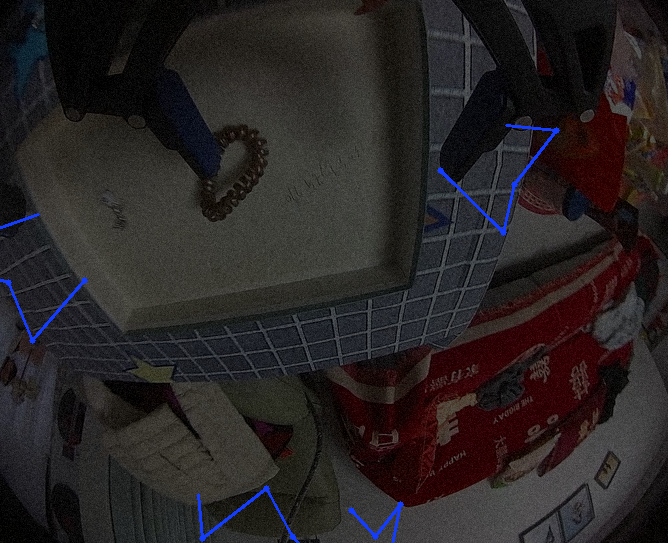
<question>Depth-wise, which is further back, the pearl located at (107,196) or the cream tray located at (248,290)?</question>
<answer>cream tray</answer>
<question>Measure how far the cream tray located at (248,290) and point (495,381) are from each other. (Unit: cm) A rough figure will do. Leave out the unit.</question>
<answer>117</answer>
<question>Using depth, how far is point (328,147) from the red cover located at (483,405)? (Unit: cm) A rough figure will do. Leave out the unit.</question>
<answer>138</answer>
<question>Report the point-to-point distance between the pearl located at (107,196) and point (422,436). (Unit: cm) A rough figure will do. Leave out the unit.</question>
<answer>105</answer>
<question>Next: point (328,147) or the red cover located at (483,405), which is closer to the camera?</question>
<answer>point (328,147)</answer>
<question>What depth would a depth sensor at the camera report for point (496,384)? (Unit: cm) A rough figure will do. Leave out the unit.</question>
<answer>94</answer>
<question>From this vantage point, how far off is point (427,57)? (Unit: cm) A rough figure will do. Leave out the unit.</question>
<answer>10</answer>
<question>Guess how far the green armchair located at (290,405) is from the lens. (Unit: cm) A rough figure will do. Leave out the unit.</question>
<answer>62</answer>
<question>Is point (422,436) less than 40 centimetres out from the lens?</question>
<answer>no</answer>
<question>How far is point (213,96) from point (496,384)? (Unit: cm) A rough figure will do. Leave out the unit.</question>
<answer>131</answer>
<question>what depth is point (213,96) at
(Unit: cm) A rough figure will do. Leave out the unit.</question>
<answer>12</answer>
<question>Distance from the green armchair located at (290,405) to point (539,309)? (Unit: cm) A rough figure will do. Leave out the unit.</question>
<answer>104</answer>
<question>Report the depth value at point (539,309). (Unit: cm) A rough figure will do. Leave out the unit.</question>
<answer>88</answer>
